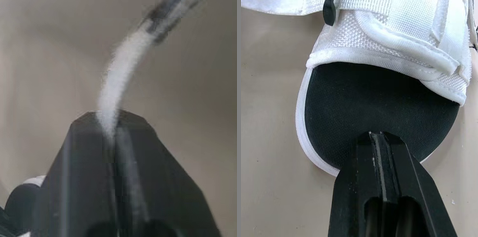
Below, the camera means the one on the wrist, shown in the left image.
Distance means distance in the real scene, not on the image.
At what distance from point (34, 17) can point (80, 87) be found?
0.07 metres

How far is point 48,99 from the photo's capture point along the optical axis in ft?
0.58

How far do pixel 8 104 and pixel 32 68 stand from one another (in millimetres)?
38

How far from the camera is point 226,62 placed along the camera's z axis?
0.10 metres

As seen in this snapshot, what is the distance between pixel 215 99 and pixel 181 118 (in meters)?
0.01

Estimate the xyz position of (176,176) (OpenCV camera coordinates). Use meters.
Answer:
(0.012, 0.012, 0.070)

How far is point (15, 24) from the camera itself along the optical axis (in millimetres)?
210

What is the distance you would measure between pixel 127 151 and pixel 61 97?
0.343ft

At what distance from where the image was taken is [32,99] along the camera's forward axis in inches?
7.52

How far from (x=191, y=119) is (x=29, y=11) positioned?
0.14 metres

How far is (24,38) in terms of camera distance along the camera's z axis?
200 millimetres

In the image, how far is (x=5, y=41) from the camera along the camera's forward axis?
220 mm

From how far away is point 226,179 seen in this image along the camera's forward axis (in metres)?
0.10

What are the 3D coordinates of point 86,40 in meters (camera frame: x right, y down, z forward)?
(-0.016, -0.038, 0.156)

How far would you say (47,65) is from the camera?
0.18 metres

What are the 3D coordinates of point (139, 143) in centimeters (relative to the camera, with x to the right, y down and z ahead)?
(0.5, 0.6, 7.5)

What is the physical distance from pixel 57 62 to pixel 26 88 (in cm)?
3.6

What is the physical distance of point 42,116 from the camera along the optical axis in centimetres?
18.2
